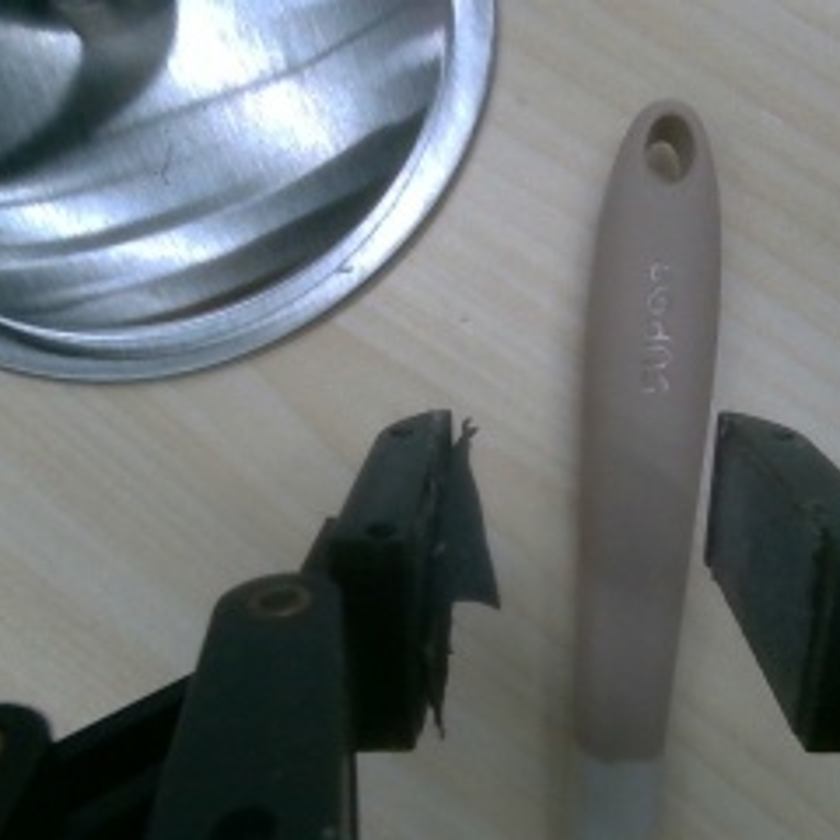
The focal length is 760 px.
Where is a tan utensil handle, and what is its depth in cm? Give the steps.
Pixel: (656, 271)
Endpoints: (621, 759), (668, 102)
Span in the image = sqrt((668 - 621)^2 + (759 - 102)^2) = 659 px
True span: about 11.7 cm
Depth = focal length * true span / span in the image = 760 * 11.7 / 659 = 13.5 cm
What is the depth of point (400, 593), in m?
0.073
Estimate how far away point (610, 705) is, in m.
0.128
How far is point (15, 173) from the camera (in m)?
0.151
